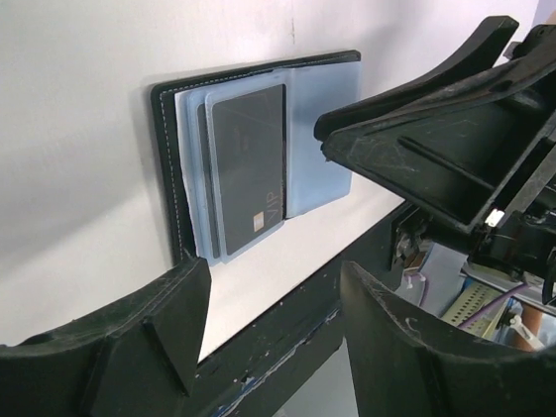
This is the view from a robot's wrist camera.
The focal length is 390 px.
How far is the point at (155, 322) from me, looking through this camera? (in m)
0.087 meters
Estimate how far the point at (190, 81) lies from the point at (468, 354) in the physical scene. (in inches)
6.2 inches
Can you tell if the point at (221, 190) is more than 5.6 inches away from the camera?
yes
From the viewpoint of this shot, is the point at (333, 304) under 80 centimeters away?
yes
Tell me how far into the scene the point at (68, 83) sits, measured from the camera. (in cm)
14.5 centimeters
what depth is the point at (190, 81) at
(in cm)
17.6 centimeters
